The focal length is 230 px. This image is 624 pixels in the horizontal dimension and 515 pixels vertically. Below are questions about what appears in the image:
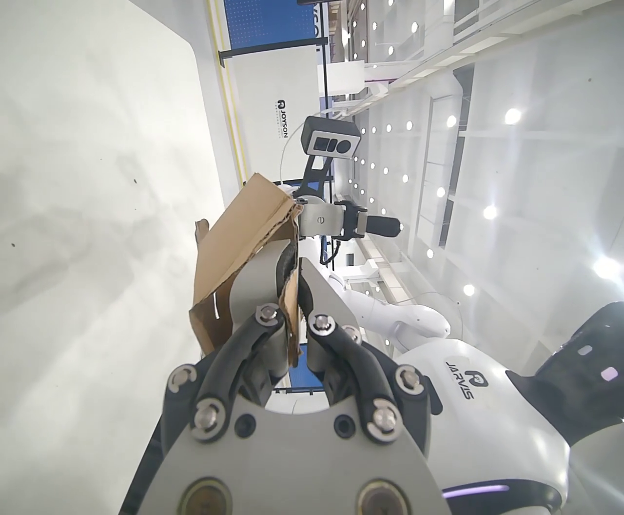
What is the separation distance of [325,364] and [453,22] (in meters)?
6.40

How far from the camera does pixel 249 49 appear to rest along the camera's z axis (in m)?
2.38

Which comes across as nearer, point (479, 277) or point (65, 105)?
point (65, 105)

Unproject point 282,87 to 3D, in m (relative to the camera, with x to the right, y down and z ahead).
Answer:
(-0.180, -1.952, 2.546)

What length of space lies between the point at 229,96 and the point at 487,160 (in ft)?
14.78

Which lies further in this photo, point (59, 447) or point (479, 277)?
point (479, 277)

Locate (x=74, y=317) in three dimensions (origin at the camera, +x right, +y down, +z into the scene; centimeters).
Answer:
(-23.9, 5.9, 23.6)

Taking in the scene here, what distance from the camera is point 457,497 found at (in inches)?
11.36

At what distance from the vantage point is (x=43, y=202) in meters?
0.21

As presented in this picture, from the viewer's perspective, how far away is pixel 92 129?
0.26 meters

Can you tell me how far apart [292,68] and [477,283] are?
478.9cm

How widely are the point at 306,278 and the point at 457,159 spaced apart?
6.21 meters

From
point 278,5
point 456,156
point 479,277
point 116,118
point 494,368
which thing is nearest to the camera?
point 116,118

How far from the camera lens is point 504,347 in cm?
402.0

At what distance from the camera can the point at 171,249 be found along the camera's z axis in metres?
0.43

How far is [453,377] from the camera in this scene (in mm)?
376

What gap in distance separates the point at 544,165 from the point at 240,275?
4964mm

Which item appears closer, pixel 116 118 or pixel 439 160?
pixel 116 118

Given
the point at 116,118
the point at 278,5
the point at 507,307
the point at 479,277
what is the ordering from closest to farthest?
the point at 116,118 < the point at 278,5 < the point at 507,307 < the point at 479,277

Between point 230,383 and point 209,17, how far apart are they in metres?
3.36

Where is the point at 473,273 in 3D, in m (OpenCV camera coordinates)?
(3.520, 0.242, 4.566)

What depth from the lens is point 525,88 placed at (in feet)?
10.50

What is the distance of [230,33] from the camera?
231.4cm
